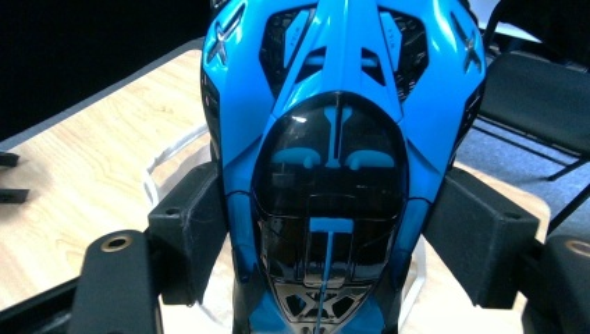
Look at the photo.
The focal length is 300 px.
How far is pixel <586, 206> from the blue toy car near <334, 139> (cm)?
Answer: about 152.3cm
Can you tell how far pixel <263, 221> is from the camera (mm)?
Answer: about 81mm
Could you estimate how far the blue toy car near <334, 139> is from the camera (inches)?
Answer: about 2.7in
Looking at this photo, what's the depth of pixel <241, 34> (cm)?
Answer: about 6.3cm
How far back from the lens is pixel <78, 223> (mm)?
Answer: about 444mm
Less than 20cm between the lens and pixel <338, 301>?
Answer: yes
